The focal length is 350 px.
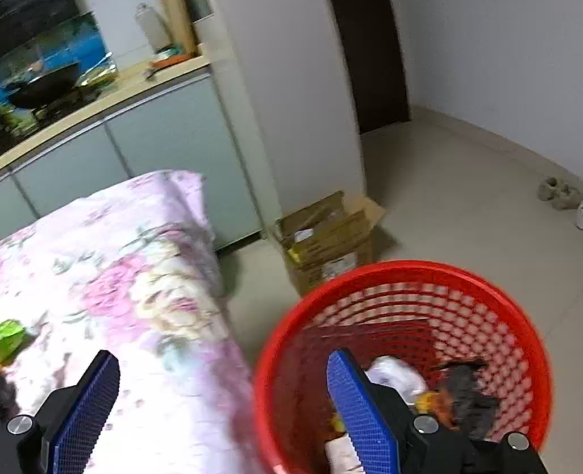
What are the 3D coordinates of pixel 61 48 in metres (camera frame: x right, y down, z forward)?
(-0.956, -0.882, 1.138)

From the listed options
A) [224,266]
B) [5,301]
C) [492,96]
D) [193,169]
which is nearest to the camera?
[5,301]

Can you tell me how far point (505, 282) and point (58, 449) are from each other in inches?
49.44

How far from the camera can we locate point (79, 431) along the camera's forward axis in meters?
0.066

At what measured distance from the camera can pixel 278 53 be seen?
0.839 metres

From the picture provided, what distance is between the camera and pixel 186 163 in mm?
1143

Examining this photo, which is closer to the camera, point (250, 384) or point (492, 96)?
point (250, 384)

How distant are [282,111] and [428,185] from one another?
3.004ft

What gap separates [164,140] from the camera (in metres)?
1.068

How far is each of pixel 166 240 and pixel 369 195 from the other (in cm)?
132.0

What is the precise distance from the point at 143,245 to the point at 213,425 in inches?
8.60

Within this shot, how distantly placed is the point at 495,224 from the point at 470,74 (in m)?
0.941

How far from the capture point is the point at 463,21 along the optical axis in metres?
1.444

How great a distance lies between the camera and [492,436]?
20.1 centimetres

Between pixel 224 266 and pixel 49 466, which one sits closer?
pixel 49 466

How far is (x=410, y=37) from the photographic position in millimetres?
1855

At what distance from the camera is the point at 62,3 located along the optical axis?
97.1 cm

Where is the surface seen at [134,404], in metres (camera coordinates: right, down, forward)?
(-0.097, 0.107, 0.189)

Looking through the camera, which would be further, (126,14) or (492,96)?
(492,96)

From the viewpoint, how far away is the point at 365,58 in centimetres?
190.1

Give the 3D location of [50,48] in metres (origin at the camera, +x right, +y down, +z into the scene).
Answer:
(-1.001, -0.882, 1.113)

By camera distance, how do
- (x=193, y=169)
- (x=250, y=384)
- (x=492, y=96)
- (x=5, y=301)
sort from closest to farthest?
1. (x=250, y=384)
2. (x=5, y=301)
3. (x=193, y=169)
4. (x=492, y=96)

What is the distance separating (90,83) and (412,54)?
185.6cm
